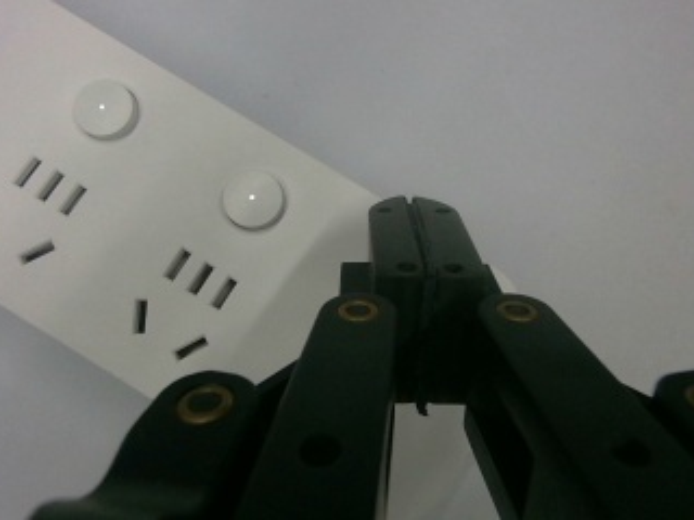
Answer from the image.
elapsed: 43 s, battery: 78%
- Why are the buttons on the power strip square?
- They aren't square; they're round.
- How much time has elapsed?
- 43 seconds
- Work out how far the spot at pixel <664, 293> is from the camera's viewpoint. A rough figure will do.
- 0.14 meters
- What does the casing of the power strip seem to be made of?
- White plastic
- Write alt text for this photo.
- A dark robot gripper is held over a pale power strip on a plain light surface.
